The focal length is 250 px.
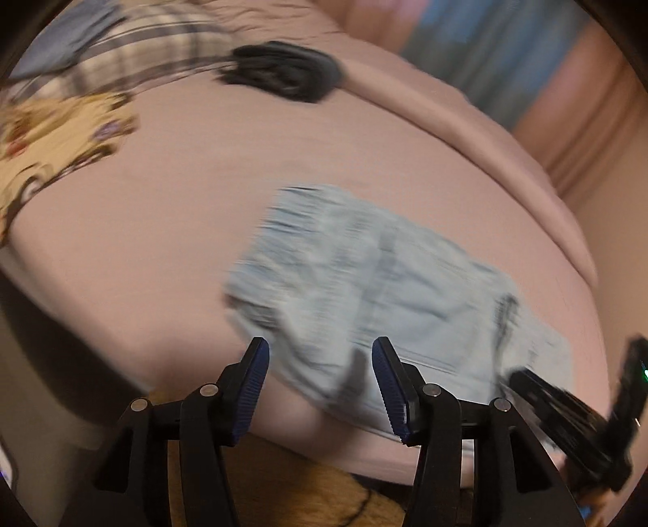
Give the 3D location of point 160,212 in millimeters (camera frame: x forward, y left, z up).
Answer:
(171, 137, 54)

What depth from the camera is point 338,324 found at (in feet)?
0.484

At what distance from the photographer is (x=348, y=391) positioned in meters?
0.137

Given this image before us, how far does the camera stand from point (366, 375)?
0.143 metres

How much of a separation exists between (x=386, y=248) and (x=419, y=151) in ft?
1.185

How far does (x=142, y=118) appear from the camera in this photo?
0.228m

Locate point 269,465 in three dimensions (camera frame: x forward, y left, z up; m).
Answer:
(0.111, 0.032, -0.109)

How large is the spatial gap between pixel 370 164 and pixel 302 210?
0.651 feet

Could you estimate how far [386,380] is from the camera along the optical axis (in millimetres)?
93

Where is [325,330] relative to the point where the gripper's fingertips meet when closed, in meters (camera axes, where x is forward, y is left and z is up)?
(0.012, -0.001, 0.004)

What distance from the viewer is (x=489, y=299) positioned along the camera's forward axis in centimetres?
21.7

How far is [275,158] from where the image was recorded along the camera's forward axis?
254 mm

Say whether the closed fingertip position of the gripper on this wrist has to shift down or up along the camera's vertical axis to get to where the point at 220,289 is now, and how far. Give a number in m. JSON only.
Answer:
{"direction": "up", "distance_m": 0.026}

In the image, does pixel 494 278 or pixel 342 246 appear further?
pixel 494 278

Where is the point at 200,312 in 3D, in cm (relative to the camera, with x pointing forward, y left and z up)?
(14.6, 8.0, -2.3)

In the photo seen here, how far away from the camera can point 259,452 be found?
0.376 ft

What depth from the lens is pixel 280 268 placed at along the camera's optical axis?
149 millimetres

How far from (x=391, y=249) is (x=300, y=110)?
0.325 meters

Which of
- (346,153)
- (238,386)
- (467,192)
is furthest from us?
(467,192)

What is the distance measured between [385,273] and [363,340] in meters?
0.052

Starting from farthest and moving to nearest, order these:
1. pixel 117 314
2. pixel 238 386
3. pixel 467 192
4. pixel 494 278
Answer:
pixel 467 192 > pixel 494 278 > pixel 117 314 > pixel 238 386

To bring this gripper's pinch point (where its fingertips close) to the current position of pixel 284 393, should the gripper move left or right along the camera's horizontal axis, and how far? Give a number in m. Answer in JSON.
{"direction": "left", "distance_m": 0.023}

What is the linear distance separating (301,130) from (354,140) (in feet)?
0.280

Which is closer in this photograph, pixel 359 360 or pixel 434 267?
pixel 359 360

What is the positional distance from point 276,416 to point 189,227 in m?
0.152

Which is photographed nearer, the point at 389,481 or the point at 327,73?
the point at 389,481

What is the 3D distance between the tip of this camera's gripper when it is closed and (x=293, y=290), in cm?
3.6
